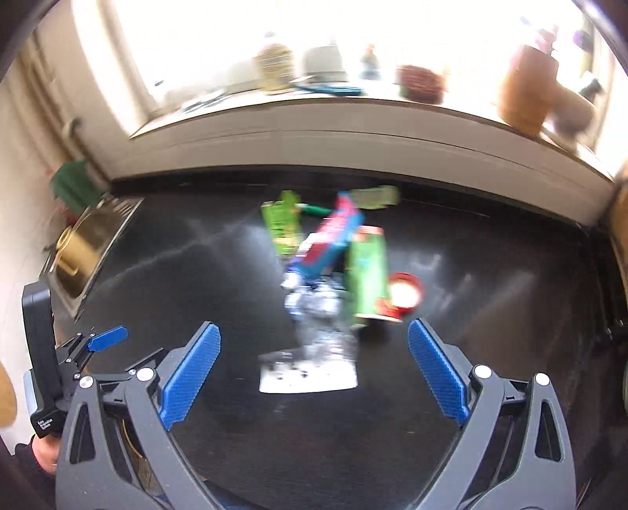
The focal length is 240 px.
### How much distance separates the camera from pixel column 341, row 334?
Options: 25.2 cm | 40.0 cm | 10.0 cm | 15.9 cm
25.2 cm

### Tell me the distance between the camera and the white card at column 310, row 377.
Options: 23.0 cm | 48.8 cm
23.0 cm

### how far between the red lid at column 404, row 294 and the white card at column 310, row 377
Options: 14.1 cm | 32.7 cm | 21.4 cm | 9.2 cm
14.1 cm

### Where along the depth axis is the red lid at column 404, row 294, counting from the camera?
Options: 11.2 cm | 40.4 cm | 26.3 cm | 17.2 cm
26.3 cm

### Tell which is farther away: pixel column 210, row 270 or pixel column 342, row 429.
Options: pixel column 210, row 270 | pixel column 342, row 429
pixel column 210, row 270

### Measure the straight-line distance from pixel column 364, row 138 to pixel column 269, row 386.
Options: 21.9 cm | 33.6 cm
33.6 cm

